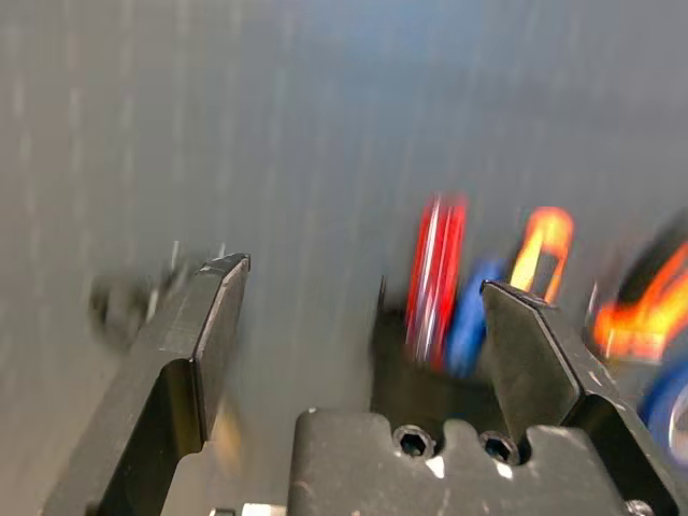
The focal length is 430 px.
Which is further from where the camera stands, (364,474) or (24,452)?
(24,452)

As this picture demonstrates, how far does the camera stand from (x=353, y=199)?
0.772 ft

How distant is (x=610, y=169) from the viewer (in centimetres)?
24.1

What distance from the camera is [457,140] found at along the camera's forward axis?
22.9 centimetres

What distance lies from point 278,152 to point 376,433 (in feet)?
0.608

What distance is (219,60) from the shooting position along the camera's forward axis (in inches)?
8.17

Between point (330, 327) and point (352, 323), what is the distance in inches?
0.53

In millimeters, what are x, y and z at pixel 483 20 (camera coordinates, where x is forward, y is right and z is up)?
(212, 71, 121)

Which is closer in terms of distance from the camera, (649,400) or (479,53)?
(479,53)

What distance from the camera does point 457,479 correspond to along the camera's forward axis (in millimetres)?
57

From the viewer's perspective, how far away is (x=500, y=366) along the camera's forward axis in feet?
0.368

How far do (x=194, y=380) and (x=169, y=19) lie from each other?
19.0 centimetres

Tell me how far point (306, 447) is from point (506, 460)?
30 mm

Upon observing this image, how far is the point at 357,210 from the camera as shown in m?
0.238

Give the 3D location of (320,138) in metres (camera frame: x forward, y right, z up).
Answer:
(0.223, -0.012, 0.064)

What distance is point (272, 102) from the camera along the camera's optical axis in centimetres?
21.5

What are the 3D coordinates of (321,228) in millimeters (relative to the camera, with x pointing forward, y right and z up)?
(240, -12, 18)

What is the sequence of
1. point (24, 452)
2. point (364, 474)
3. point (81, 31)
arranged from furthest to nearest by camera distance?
point (24, 452) > point (81, 31) > point (364, 474)

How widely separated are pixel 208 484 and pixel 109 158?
22.8cm

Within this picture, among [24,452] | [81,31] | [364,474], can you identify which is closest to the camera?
[364,474]

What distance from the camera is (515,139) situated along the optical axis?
23.1 cm

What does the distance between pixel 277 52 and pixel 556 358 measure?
189 millimetres

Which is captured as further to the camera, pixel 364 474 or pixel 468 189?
pixel 468 189
